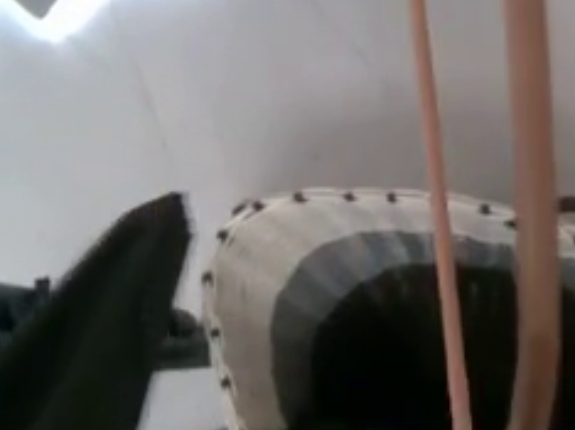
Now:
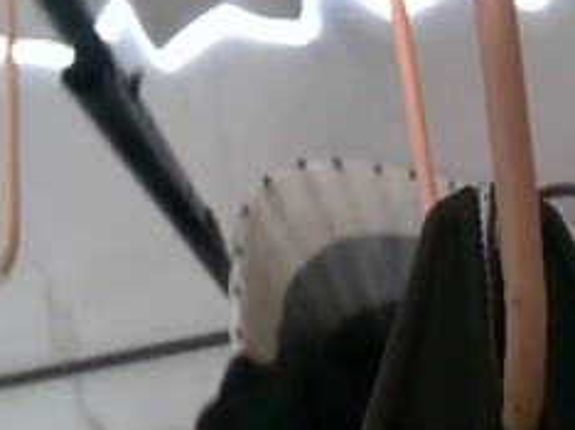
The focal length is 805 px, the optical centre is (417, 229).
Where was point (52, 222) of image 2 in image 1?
out of view
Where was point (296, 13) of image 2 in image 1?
out of view
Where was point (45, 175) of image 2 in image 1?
out of view
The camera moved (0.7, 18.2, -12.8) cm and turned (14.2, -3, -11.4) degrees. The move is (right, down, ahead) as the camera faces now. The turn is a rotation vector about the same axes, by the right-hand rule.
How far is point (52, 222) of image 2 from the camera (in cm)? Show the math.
Match in image 1: out of view, so can't triangulate
Depth ≈ 121.1 cm
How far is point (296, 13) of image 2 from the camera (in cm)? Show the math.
Match in image 1: out of view, so can't triangulate
Depth ≈ 128.4 cm
